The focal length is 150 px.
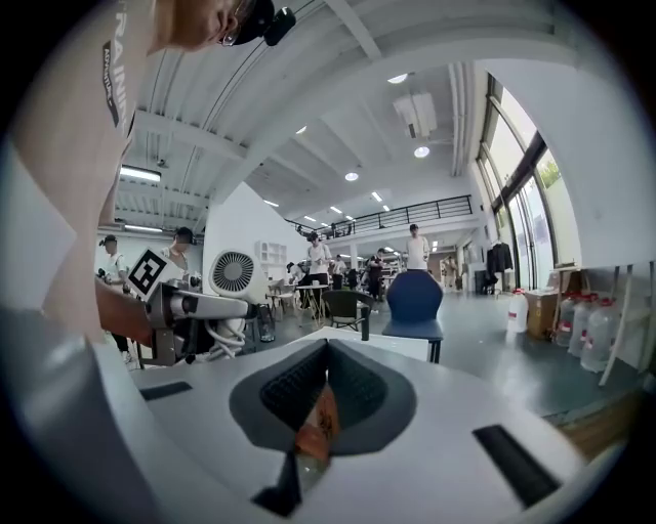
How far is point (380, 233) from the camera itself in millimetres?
6119

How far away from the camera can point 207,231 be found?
2482mm

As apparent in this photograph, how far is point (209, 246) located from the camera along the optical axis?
2.515 meters

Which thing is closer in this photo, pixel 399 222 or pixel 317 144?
pixel 317 144

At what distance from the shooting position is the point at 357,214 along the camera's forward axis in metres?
7.764

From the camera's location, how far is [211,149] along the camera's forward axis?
1371 mm

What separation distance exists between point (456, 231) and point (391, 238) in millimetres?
2691

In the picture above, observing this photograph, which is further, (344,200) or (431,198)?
(344,200)

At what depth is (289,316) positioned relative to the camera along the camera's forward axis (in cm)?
305.7

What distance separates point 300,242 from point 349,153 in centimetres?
416.4

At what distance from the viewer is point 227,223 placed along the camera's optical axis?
3306mm

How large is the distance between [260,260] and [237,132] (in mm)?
3223

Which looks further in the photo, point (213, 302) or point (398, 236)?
point (398, 236)

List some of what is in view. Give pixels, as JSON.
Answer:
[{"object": "sink counter", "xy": [385, 346]}]

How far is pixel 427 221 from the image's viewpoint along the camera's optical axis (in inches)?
205.83

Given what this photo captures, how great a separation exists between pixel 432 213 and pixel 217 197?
268.80 inches

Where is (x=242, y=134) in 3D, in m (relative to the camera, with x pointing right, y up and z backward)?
(-1.113, 1.628, -1.454)

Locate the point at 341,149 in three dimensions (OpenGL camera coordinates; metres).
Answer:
(0.451, 4.496, -5.305)
